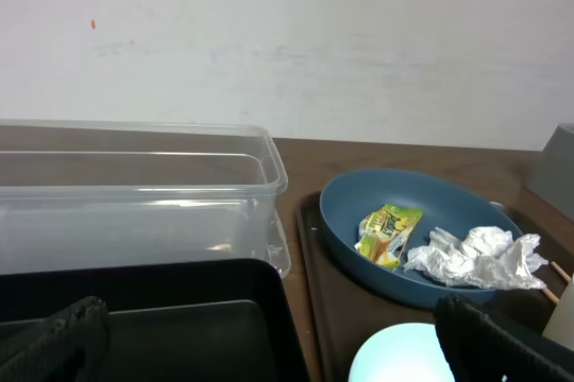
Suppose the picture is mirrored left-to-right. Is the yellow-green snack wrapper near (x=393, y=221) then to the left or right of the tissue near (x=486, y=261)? right
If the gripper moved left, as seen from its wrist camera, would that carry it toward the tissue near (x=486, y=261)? no
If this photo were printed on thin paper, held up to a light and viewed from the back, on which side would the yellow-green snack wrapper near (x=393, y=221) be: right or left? left
